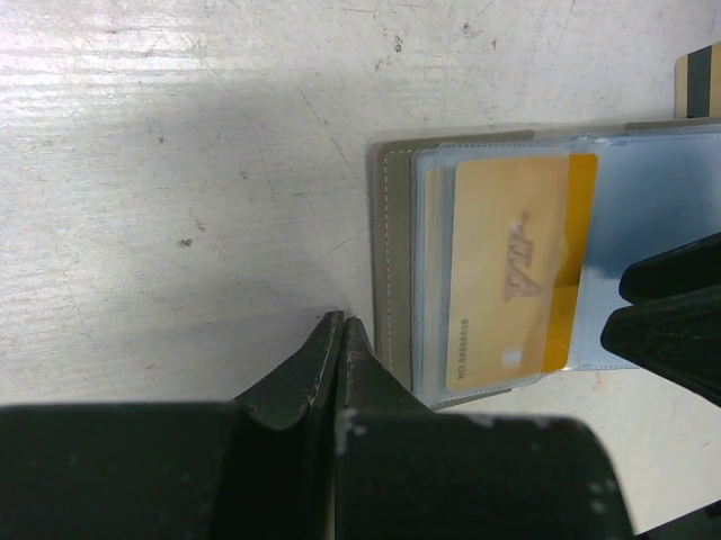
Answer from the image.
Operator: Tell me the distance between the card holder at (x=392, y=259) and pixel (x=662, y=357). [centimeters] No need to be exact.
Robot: 8 centimeters
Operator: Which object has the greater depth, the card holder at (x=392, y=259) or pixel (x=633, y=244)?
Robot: Pixel (x=633, y=244)
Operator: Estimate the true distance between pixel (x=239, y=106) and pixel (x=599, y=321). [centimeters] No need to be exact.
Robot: 15 centimeters
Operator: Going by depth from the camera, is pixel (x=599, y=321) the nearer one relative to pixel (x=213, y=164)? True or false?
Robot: False
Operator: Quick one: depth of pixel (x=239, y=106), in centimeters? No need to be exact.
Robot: 12 centimeters
